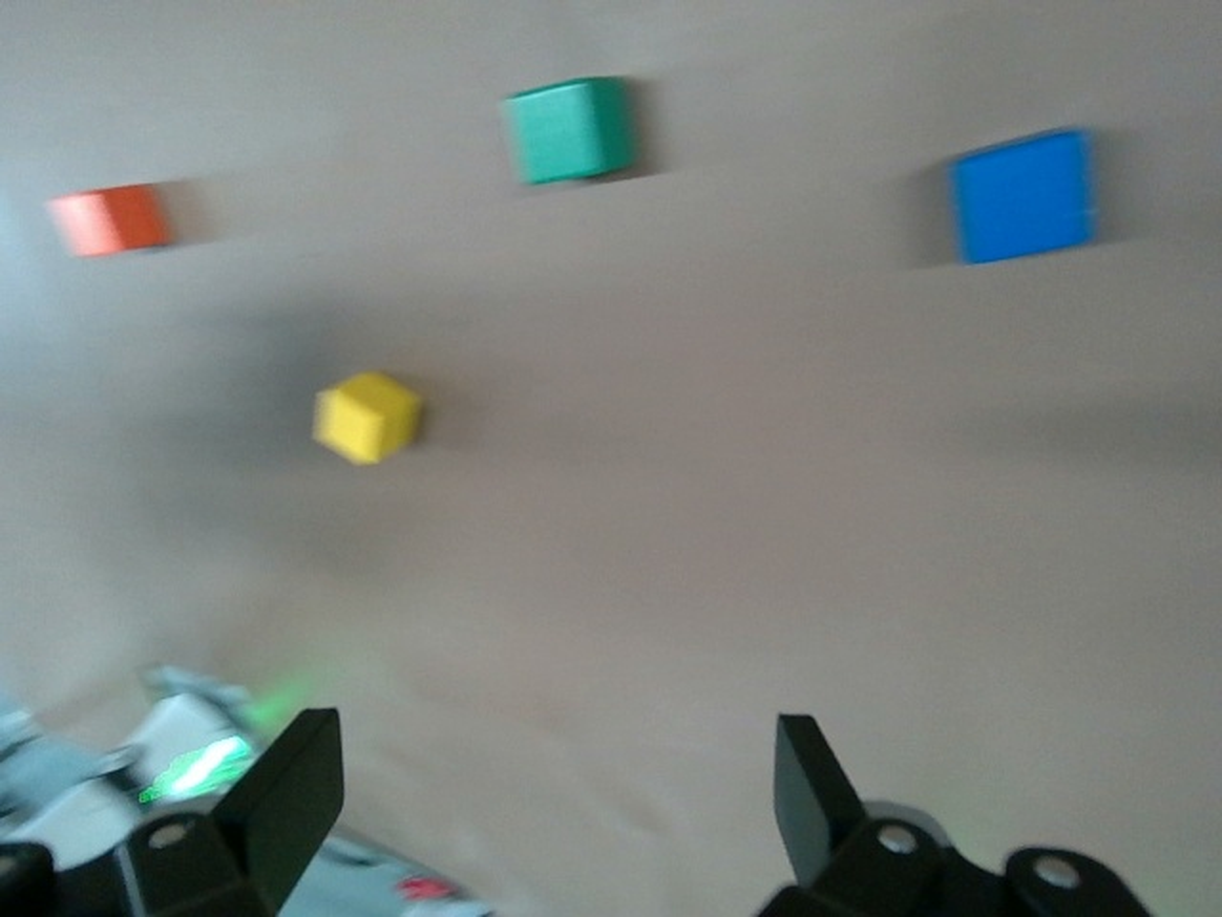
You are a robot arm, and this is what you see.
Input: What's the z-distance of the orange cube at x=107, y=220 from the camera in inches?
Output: 24.3 inches
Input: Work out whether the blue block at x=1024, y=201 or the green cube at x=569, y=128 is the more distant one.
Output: the green cube
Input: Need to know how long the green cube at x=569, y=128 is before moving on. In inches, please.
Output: 2.8 inches
